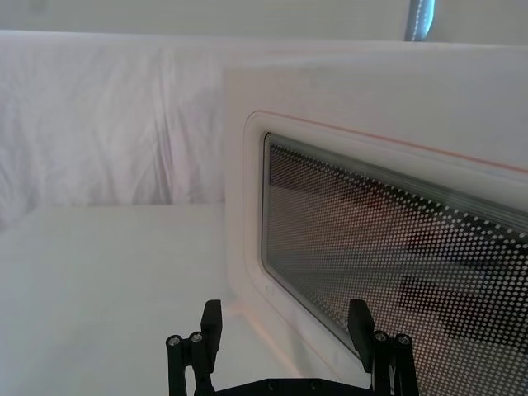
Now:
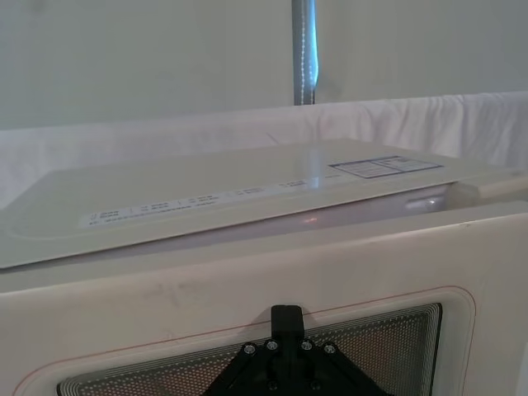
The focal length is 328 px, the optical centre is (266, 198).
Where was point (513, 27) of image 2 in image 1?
out of view
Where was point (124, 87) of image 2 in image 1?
[259, 21]
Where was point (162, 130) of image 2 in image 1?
[300, 47]
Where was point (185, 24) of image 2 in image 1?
out of view
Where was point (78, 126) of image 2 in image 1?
[238, 37]
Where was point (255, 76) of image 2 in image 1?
[371, 20]
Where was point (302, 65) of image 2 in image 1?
[417, 13]
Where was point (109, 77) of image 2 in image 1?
[249, 11]
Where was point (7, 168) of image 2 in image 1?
[188, 62]
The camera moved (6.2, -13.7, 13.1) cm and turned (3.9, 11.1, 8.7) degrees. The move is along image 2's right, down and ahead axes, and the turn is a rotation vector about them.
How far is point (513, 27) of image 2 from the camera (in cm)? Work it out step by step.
Match in image 1: out of view, so can't triangulate
Depth ≈ 95.3 cm
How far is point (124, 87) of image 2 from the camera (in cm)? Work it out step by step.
Match in image 1: (259, 21)
Lens distortion: small
With the camera's turn undone = (259, 21) rotated by (-3.9, -11.1, -8.7) degrees = (171, 52)
Parallax in x = 171 - 124 = 47 px
Pixels from centre = 171 - 266 = -95 px
Depth = (focal length * move right - pixels from centre * move ahead) / parallax = (328 * 6.2 - (-95) * 13.1) / 47 = (2033.6 - (-1244.5)) / 47 = 3278.1 / 47 = 69.7 cm
